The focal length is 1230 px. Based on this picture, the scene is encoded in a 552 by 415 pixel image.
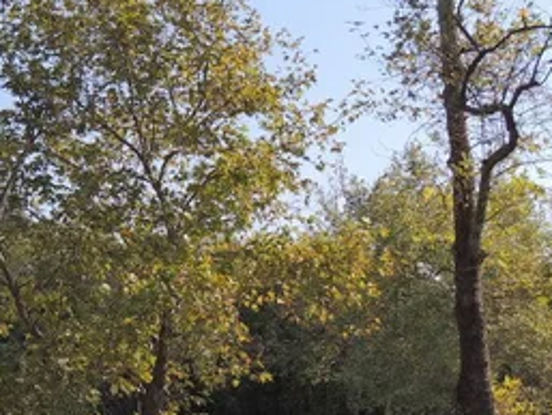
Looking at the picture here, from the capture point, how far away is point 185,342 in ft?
41.9

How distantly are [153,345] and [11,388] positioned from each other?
1572 millimetres

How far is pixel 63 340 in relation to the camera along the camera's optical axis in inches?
470

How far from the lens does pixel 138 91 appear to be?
1220 cm

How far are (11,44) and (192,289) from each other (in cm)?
309

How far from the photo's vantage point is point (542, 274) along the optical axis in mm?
13061

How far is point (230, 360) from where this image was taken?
13297mm

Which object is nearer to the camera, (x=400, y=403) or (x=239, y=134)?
(x=239, y=134)

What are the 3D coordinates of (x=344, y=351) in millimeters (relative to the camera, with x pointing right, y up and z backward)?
(2513, -5284, -45531)

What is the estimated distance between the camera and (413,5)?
43.5 feet

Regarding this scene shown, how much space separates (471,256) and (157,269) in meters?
3.44

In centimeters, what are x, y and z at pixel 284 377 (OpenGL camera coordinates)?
(36, -690, -5016)

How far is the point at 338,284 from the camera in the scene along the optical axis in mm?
12990

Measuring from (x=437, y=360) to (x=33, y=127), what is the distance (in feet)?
98.8

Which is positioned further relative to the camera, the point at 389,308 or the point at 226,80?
the point at 389,308

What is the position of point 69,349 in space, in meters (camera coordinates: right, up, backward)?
(-2.02, -1.39, -11.94)

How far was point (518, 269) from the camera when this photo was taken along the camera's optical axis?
593 inches

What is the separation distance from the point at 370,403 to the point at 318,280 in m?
33.4

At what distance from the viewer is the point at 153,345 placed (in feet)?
41.9

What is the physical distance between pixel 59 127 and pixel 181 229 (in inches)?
65.4
